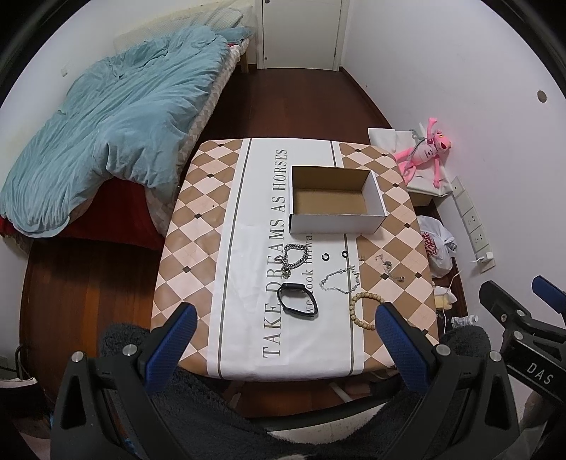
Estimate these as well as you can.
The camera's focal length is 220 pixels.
### Checking: how far is the point at (313, 294) from my camera right now?
37.5 centimeters

### How far would I have to move to get from the point at (365, 400) to the tablecloth at pixel (248, 340) in a straight line?
27.3 centimeters

### Which lies at a shorter distance from the camera: the tablecloth at pixel (248, 340) or the point at (276, 276)?
the tablecloth at pixel (248, 340)

### If you stretched a string from the point at (278, 124) straight to the point at (313, 294), how long would it be?
128.9 centimeters

### From the point at (304, 180), how far is the point at (399, 222)?
23.9 centimeters

### distance camera the point at (304, 180)
45.9 centimeters

### Please tell me the depth of the point at (399, 222) as seen from the camera.
44.7 centimeters

